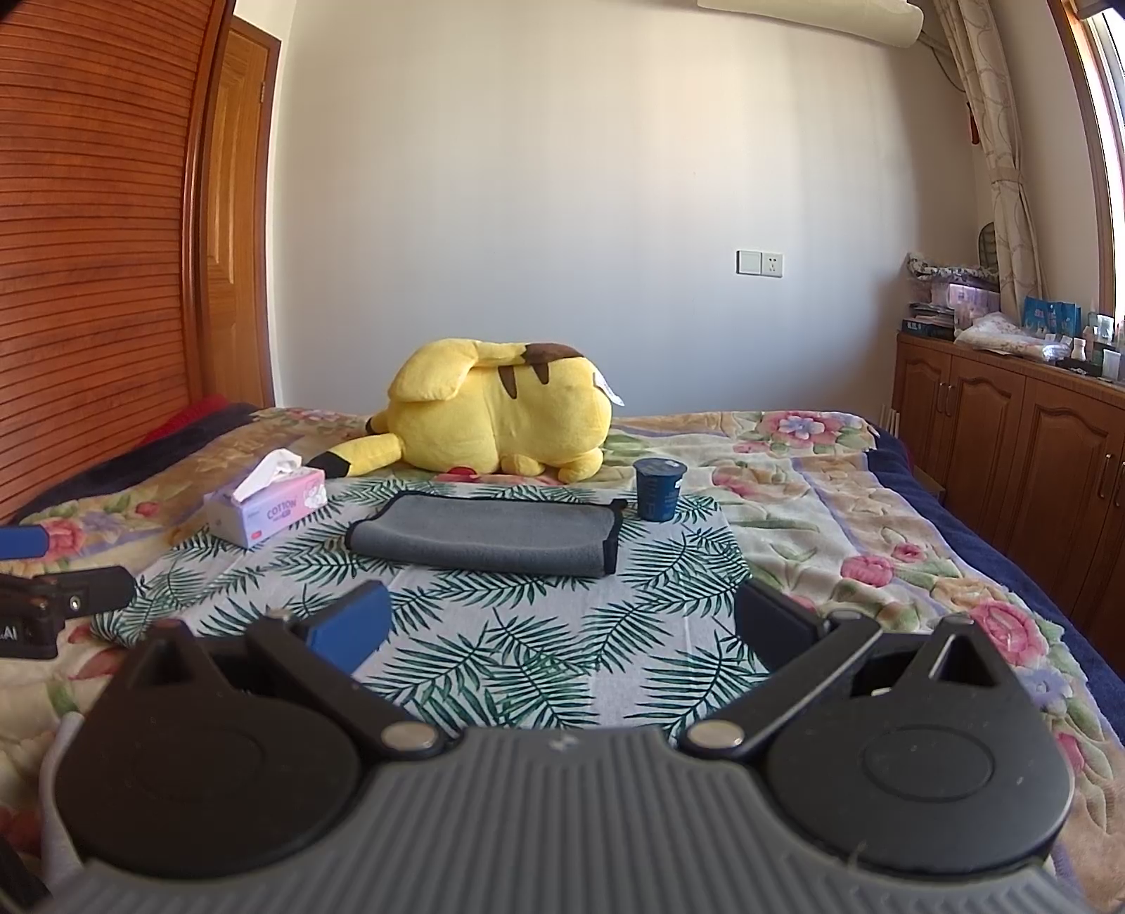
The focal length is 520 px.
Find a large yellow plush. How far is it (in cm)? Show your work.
Position in the image: (513, 408)
Edges: (460, 466), (463, 339)
Size in the image = sqrt((463 - 460)^2 + (466 - 339)^2) = 127 px
Physical size: about 21.2 cm
Distance from the camera = focal length * physical size / size in the image = 520 * 21.2 / 127 = 86.8 cm
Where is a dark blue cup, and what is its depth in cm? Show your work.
Position in the image: (658, 474)
Edges: (660, 458), (660, 522)
Size in the image = 522 - 458 = 64 px
Physical size: about 8.0 cm
Distance from the camera = focal length * physical size / size in the image = 520 * 8.0 / 64 = 65.0 cm
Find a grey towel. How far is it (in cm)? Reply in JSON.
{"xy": [420, 528], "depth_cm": 57.6}
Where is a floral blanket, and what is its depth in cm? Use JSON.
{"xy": [814, 522], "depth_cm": 66.2}
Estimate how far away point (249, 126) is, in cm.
145.4
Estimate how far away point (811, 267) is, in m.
1.600
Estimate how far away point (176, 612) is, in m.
0.384
